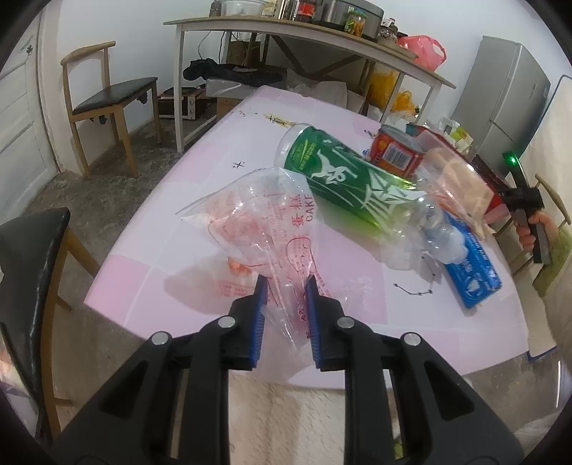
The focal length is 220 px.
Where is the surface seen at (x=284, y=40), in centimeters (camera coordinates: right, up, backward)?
(-2.0, 146.2, -124.7)

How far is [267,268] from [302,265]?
0.062ft

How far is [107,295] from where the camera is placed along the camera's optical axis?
121 millimetres

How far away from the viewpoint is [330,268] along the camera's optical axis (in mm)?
189

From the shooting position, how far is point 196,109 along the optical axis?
1290mm

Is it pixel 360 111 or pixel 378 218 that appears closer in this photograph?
pixel 378 218

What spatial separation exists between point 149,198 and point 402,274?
0.274m

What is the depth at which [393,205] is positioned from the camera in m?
0.185

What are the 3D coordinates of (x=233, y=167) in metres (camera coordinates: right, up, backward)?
(-0.065, 0.075, -0.258)

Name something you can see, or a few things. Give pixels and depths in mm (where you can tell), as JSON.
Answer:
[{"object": "green bottle", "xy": [343, 175], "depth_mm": 202}, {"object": "clear cake bag", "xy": [257, 218]}, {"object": "table", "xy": [161, 229], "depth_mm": 175}, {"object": "wooden chair", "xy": [104, 97]}, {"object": "rough grey floor", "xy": [107, 179], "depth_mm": 815}]

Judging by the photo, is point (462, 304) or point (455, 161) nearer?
point (462, 304)

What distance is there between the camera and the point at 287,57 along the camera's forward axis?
132.1cm

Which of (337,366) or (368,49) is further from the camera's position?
(368,49)

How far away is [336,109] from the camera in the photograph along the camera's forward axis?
1.812 feet

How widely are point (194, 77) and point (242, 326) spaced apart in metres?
1.181

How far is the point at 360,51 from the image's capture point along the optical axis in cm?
58.4

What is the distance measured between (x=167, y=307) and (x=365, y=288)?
6.37 inches

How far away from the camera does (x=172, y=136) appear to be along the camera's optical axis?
3.787ft
